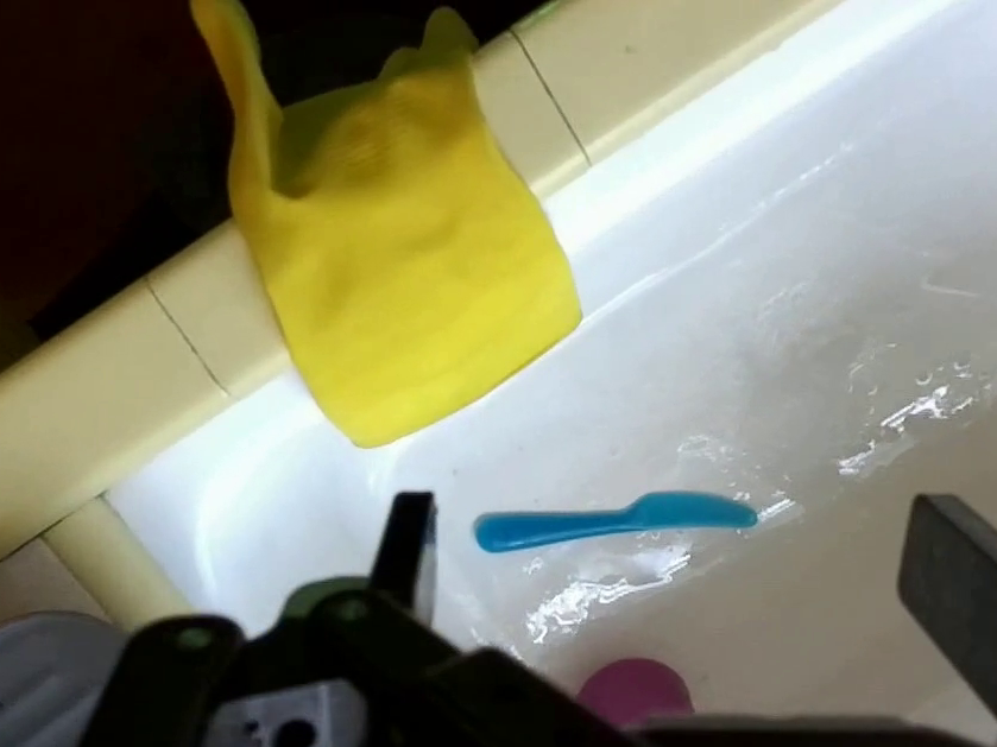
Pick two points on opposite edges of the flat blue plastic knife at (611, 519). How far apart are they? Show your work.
Real size ≈ 17.2 cm
Opposite edges: (475, 533), (750, 506)
Apparent size = √((750 − 475)² + (533 − 506)²) = 276 px
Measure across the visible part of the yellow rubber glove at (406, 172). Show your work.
Real size ≈ 9.3 cm
Opposite edges: (245, 240), (494, 136)
Apparent size = √((494 − 245)² + (240 − 136)²) = 270 px
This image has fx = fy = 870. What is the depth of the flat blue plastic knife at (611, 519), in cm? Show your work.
Distance from the camera = focal length × real size ÷ apparent size = 870 × 17.2 ÷ 276 = 54.2 cm
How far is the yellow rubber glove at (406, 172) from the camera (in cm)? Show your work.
Distance from the camera = focal length × real size ÷ apparent size = 870 × 9.3 ÷ 270 = 30.0 cm
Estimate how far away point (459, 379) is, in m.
0.369
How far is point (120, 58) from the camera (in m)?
1.078
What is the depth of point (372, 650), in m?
0.107
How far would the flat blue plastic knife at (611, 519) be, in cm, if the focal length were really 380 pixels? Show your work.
Distance from the camera = focal length × real size ÷ apparent size = 380 × 17.2 ÷ 276 = 23.7 cm
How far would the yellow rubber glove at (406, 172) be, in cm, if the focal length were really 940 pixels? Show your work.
Distance from the camera = focal length × real size ÷ apparent size = 940 × 9.3 ÷ 270 = 32.4 cm
